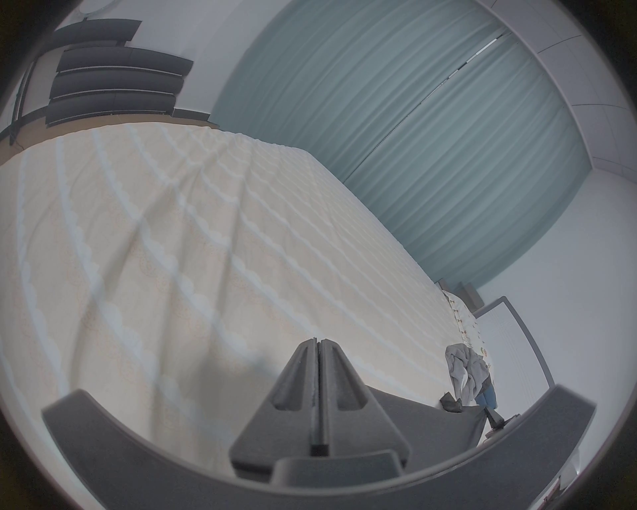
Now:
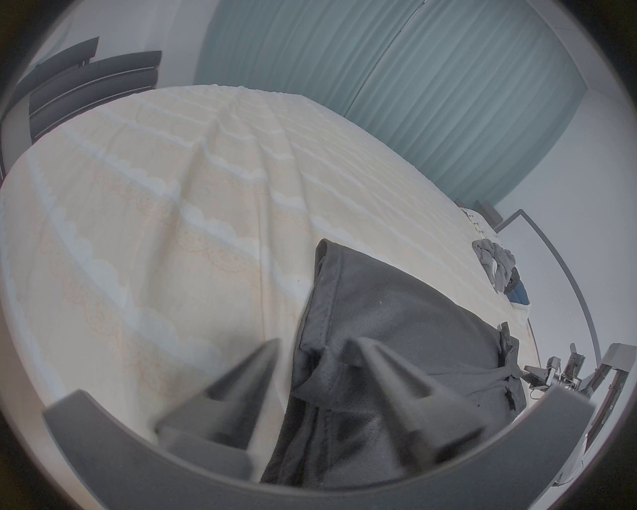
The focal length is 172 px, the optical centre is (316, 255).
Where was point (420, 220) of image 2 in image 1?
[386, 357]
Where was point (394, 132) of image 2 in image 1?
[392, 205]
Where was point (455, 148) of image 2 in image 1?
[449, 229]
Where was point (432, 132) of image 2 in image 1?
[429, 210]
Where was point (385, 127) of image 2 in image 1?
[383, 198]
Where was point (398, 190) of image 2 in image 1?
[372, 311]
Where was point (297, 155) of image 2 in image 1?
[232, 291]
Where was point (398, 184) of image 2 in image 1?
[375, 297]
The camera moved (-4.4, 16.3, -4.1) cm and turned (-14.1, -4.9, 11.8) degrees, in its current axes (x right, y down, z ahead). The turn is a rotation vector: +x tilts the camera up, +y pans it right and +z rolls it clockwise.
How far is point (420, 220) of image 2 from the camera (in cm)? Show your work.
Same point in image 1: (386, 357)
Lens distortion: too large to triangulate
Depth: about 33.9 cm
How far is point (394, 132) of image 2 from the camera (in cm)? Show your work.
Same point in image 1: (392, 205)
Lens distortion: too large to triangulate
Depth: about 114.7 cm
